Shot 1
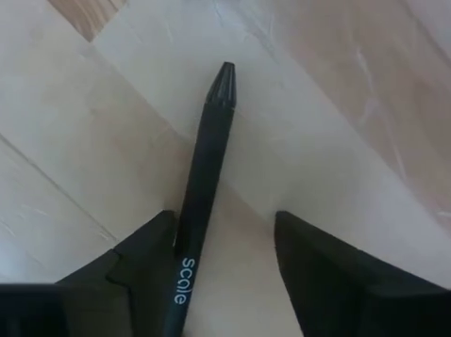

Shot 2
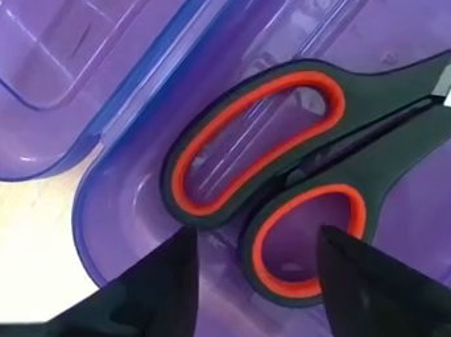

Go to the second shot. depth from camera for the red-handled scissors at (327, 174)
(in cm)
12.5 centimeters

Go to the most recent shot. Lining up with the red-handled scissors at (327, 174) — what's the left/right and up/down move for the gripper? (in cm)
2.0 centimeters right, 1.2 centimeters up

